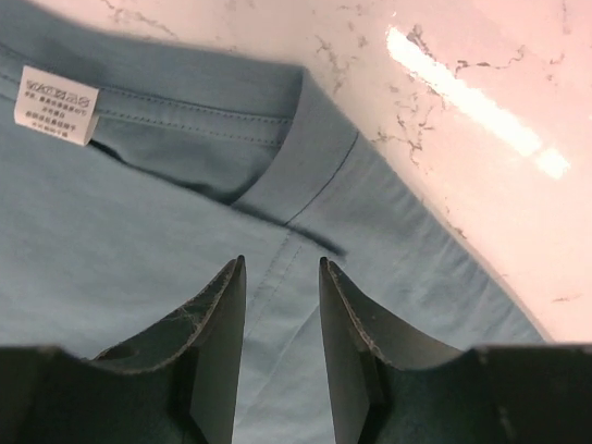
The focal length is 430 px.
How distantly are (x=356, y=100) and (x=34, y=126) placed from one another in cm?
11.9

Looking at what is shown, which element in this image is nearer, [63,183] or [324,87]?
[324,87]

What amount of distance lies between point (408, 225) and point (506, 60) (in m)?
0.068

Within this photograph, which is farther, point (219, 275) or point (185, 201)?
point (185, 201)

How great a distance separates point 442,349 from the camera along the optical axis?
2.95 inches

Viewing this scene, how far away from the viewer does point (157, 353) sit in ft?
0.237

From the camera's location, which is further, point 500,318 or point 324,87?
point 500,318

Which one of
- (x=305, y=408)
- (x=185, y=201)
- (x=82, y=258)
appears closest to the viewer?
(x=185, y=201)

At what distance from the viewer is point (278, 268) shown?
183 mm

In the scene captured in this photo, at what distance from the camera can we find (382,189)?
0.164 metres

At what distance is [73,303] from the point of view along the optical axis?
20.2cm

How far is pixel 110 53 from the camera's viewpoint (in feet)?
0.492

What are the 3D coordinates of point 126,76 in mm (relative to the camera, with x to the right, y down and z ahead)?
(-62, -53, 152)

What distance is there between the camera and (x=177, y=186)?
0.168 metres

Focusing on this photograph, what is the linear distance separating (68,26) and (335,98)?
9.9cm

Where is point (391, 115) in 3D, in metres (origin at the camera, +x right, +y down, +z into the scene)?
(0.034, -0.038, 0.151)

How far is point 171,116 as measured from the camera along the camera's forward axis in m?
0.155

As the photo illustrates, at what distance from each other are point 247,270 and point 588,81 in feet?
0.468

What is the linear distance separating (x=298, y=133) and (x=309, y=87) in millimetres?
16

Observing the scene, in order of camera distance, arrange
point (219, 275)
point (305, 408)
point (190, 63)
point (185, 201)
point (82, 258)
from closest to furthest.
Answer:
1. point (219, 275)
2. point (190, 63)
3. point (185, 201)
4. point (82, 258)
5. point (305, 408)

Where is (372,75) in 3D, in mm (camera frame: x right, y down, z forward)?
(26, -50, 145)

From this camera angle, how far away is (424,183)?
0.162 meters
